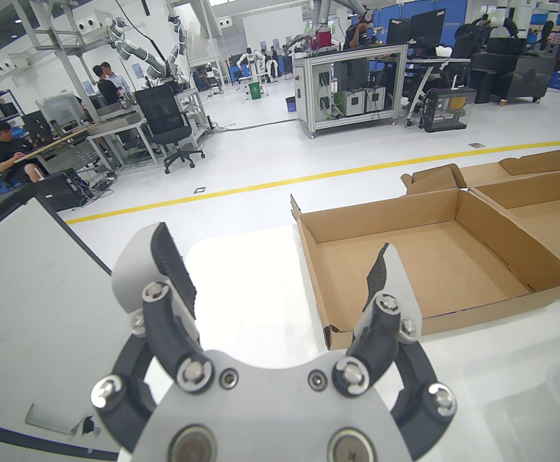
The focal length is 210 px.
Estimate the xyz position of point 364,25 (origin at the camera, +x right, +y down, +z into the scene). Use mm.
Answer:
(1178, -2673, 2480)

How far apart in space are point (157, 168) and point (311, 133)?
7.775 ft

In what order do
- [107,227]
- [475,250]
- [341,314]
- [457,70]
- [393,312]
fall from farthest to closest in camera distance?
[457,70]
[107,227]
[475,250]
[341,314]
[393,312]

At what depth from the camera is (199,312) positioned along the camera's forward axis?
0.357m

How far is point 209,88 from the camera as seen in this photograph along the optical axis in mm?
6270

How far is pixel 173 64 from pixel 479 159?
459.4 centimetres

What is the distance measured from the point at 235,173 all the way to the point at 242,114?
2746 millimetres

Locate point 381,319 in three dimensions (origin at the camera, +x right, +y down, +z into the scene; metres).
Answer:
(0.038, 0.030, 0.072)

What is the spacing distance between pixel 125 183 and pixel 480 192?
3700 millimetres

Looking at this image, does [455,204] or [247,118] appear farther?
[247,118]

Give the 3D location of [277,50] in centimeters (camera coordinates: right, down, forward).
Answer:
(11.9, -494.4, 541.2)

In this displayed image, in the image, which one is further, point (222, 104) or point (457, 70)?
point (222, 104)

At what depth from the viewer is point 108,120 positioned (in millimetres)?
3279

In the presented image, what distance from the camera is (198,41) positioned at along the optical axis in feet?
17.198

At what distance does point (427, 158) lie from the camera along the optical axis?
6.779 ft

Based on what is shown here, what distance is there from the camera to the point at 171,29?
3.533 m

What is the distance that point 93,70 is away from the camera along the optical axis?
347.9 cm

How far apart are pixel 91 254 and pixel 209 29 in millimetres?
7365

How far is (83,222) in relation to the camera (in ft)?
7.679

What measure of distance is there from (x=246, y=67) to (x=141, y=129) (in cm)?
476.6

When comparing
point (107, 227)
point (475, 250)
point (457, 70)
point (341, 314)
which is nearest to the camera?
point (341, 314)

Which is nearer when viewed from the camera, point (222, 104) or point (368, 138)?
point (368, 138)

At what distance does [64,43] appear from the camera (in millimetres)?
3095
